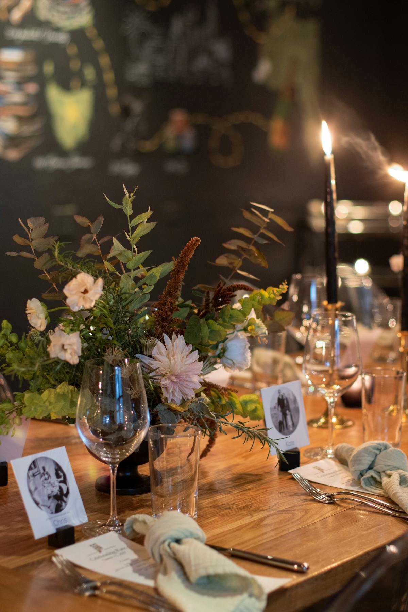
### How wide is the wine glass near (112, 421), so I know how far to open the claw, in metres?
0.076 metres

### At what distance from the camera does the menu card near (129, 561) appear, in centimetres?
101.7 centimetres

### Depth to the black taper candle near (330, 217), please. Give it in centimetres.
162.6 centimetres

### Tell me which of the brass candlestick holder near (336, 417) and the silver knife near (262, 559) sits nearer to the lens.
The silver knife

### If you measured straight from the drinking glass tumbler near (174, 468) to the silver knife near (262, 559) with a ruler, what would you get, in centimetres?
14.9 centimetres

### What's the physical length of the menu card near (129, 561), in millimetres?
234 millimetres

